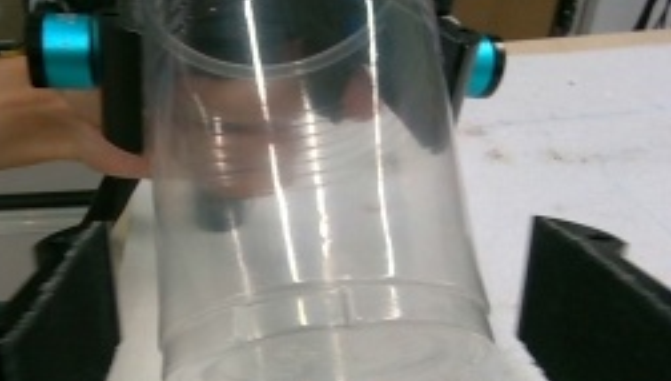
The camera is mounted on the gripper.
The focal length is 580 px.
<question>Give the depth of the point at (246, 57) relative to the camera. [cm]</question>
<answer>9.9 centimeters</answer>
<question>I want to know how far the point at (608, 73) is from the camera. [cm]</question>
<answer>53.4 centimeters</answer>
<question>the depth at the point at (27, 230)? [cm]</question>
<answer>138.1 centimeters</answer>
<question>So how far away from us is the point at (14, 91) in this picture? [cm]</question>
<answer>27.9 centimeters</answer>
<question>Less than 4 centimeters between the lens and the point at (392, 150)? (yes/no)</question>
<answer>no</answer>
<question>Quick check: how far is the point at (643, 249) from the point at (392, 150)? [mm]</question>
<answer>272 millimeters</answer>
